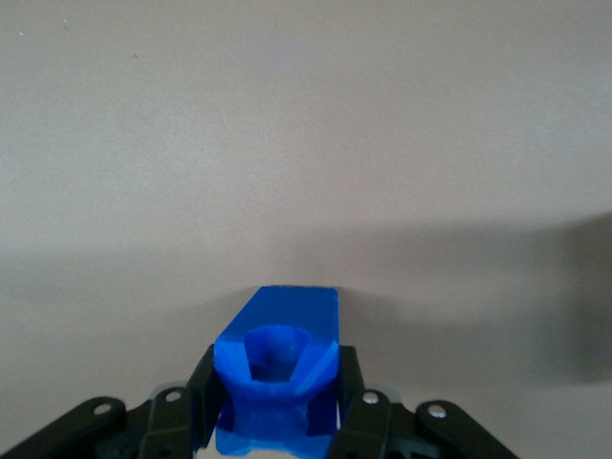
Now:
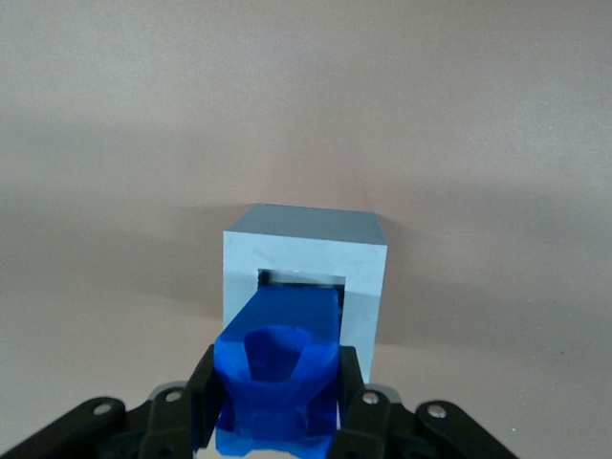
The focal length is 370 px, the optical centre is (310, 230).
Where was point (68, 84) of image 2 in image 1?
[372, 105]
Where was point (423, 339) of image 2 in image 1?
out of view
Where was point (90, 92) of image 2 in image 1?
[401, 108]
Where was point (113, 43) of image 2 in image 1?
[429, 42]
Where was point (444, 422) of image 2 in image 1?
on the gripper
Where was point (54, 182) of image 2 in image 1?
[355, 236]
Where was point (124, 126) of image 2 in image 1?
[450, 141]
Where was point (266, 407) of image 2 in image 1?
moved
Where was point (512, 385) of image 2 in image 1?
out of view
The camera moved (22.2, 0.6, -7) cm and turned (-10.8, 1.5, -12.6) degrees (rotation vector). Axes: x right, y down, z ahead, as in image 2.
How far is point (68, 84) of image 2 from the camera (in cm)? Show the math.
Same point in image 1: (372, 105)
Lens distortion: small
With the camera's turn undone = (372, 105) rotated by (10.8, -1.5, 12.6) degrees = (403, 40)
Parallax in x = 403 - 68 = 335 px
Pixels from centre = 403 - 310 = 93 px
Depth = (focal length × move right - pixels from centre × move ahead) / parallax = (370 × 22.2 - 93 × (-7)) / 335 = (8214 - (-651)) / 335 = 8865 / 335 = 26.5 cm
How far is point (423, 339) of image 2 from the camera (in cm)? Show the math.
Same point in image 1: out of view, so can't triangulate
Depth by eye ≈ 29.6 cm
